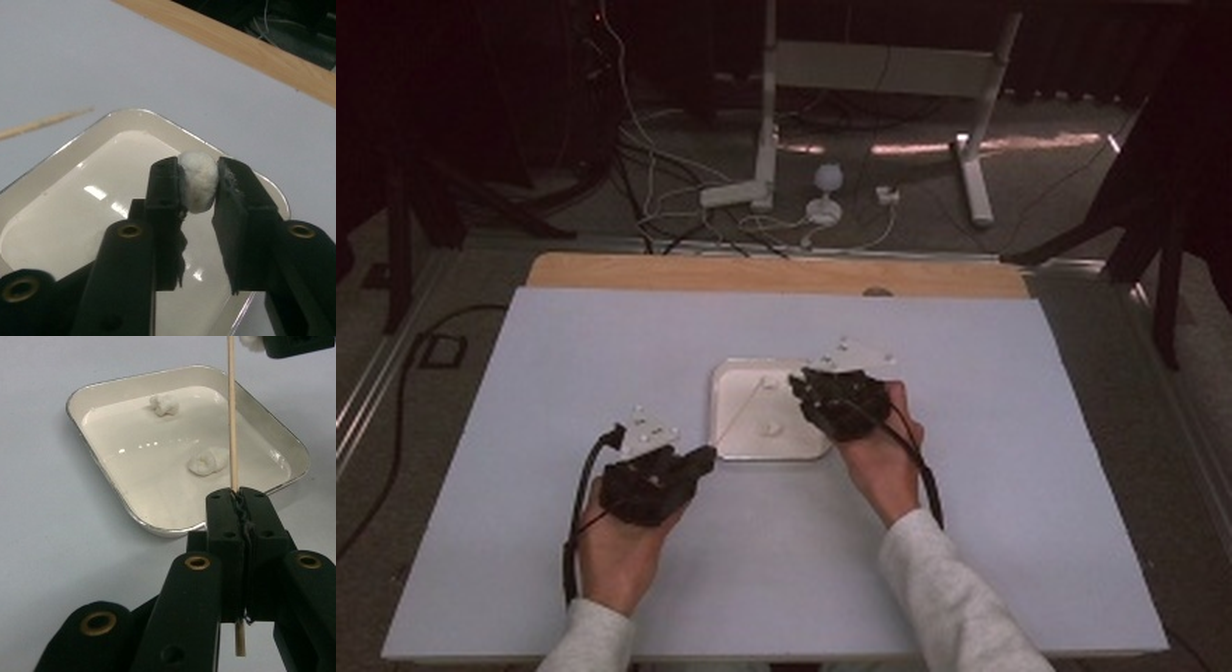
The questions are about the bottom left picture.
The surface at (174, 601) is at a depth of 2.4 inches.
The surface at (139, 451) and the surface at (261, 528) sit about 6.7 inches from each other.
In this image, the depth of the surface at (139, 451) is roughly 9.3 inches.
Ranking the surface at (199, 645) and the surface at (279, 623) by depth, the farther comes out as the surface at (279, 623).
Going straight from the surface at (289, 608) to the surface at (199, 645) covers 1.2 inches.
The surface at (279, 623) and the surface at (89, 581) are 4.9 inches apart.
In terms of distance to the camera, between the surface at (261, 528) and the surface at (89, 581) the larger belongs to the surface at (89, 581).
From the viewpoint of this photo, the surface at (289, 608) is 2.7 inches away.
